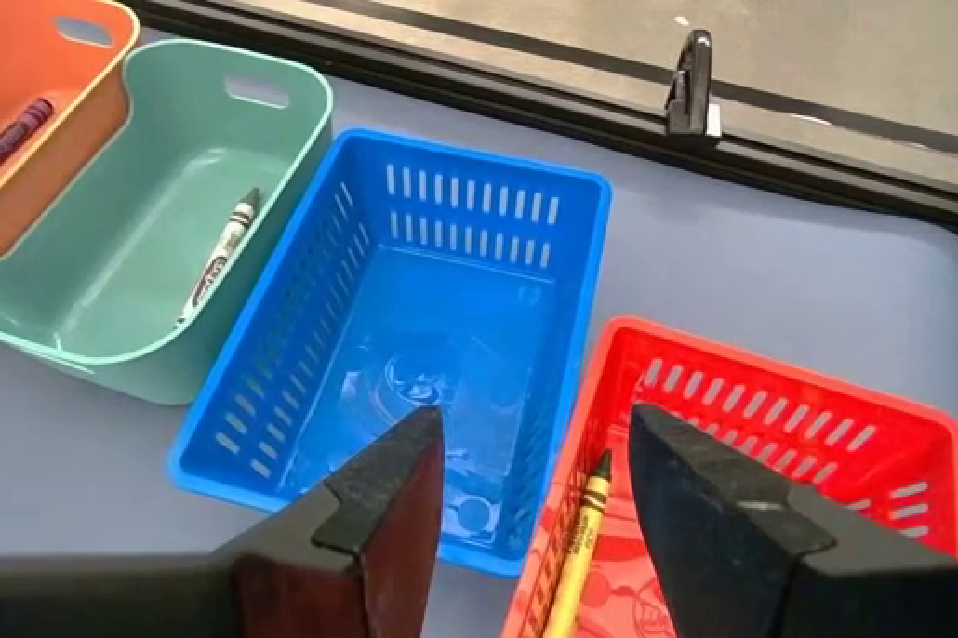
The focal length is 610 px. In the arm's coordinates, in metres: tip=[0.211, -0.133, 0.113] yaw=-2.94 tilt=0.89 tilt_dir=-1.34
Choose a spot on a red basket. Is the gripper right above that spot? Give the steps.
Red basket: pixel (851, 432)
Spot straight below the gripper: (531, 523)
Offset right in the picture ~ 0.107 m
Offset up in the picture ~ 0.033 m
Picture right, in the arm's axes = (cos(yaw), sin(yaw)) = (cos(-2.94), sin(-2.94)) = (-0.980, -0.200)
Picture up, in the arm's axes = (-sin(yaw), cos(yaw)) = (0.200, -0.980)
Move = offset right * picture right + offset up * picture up = 0.107 * (-0.980, -0.200) + 0.033 * (0.200, -0.980) = (-0.098, -0.054) m
Target = tip + move = (0.211, -0.133) + (-0.098, -0.054) = (0.113, -0.187) m
Distance to move = sqrt((-0.098)**2 + (-0.054)**2) = 0.112 m
Lined up (within 0.02 m)? 0.112 >= 0.02, so no
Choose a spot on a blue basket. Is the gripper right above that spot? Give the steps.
Blue basket: pixel (404, 335)
Spot straight below the gripper: (531, 523)
Offset right in the picture ~ -0.050 m
Offset up in the picture ~ 0.091 m
Picture right, in the arm's axes = (cos(yaw), sin(yaw)) = (cos(-2.94), sin(-2.94)) = (-0.980, -0.200)
Picture up, in the arm's axes = (-sin(yaw), cos(yaw)) = (0.200, -0.980)
Move = offset right * picture right + offset up * picture up = -0.050 * (-0.980, -0.200) + 0.091 * (0.200, -0.980) = (0.067, -0.079) m
Target = tip + move = (0.211, -0.133) + (0.067, -0.079) = (0.278, -0.212) m
Distance to move = sqrt(0.067**2 + (-0.079)**2) = 0.104 m
Lined up (within 0.02 m)? 0.104 >= 0.02, so no
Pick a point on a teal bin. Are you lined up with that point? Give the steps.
Teal bin: pixel (127, 212)
Spot straight below the gripper: (531, 523)
Offset right in the picture ~ -0.179 m
Offset up in the picture ~ 0.146 m
Picture right, in the arm's axes = (cos(yaw), sin(yaw)) = (cos(-2.94), sin(-2.94)) = (-0.980, -0.200)
Picture up, in the arm's axes = (-sin(yaw), cos(yaw)) = (0.200, -0.980)
Move = offset right * picture right + offset up * picture up = -0.179 * (-0.980, -0.200) + 0.146 * (0.200, -0.980) = (0.205, -0.107) m
Target = tip + move = (0.211, -0.133) + (0.205, -0.107) = (0.416, -0.240) m
Distance to move = sqrt(0.205**2 + (-0.107)**2) = 0.231 m
Lined up (within 0.02 m)? 0.231 >= 0.02, so no
